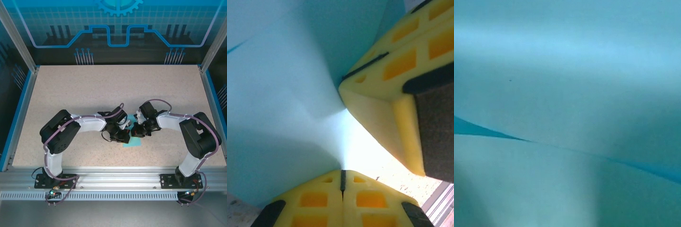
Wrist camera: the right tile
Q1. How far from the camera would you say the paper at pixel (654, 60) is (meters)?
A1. 0.068 m

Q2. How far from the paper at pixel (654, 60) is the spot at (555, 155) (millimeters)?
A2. 34 mm

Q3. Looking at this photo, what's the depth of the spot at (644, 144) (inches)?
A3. 2.9 in

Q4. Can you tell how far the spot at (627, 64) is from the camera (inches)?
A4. 2.8 in

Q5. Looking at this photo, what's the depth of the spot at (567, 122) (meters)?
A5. 0.084 m

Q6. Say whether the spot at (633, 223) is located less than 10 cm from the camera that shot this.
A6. yes

